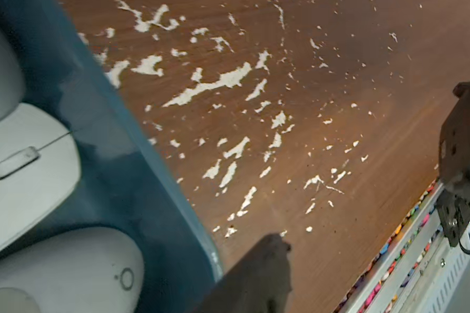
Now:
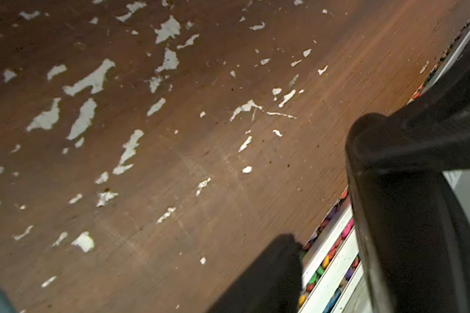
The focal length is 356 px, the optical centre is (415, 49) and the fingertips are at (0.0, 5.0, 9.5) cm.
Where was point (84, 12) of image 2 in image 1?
[240, 106]
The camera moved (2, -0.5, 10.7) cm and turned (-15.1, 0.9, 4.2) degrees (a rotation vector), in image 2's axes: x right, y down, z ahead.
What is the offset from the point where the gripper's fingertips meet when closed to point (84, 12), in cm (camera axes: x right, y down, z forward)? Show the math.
Match in image 1: (240, 106)
Lens distortion: small
With the camera's turn undone = (240, 106) rotated by (15.1, -0.9, -4.2) degrees = (236, 25)
Shift in x = 236 − 84 = 152 px
Pixels from centre = 236 − 415 = -179 px
Depth = (focal length × move right − pixels from centre × move ahead) ÷ shift = (356 × 2 − (-179) × 10.7) ÷ 152 = (712 − (-1915.3)) ÷ 152 = 2627.3 ÷ 152 = 17.3 cm
Right of the camera ≈ -16.2 cm
Down from the camera ≈ -1.7 cm
From the fingertips = (right, down, depth) − fingertips = (-16.2, -1.7, 17.3) − (0.0, 5.0, 9.5) = (-16.2, -6.7, 7.8) cm
Would the fingertips close on that exact spot? no
